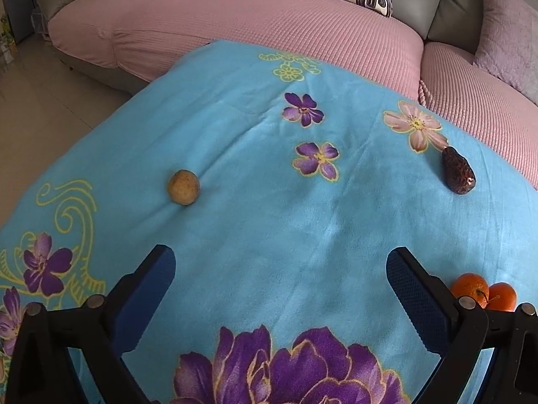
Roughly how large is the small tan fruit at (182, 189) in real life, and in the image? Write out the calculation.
True size ~ 2.5 cm
Endpoints: (177, 204), (190, 171)
Size in the image = sqrt((190 - 177)**2 + (204 - 171)**2) = 35 px
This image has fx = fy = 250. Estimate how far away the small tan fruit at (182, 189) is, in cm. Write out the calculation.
Distance = focal length * true size / size in the image = 250 * 2.5 / 35 = 17.9 cm
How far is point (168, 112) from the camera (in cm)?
22.4
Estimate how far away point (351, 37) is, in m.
0.415
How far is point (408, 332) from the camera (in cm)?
13.3
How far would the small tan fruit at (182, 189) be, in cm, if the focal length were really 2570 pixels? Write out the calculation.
Distance = focal length * true size / size in the image = 2570 * 2.5 / 35 = 183.6 cm
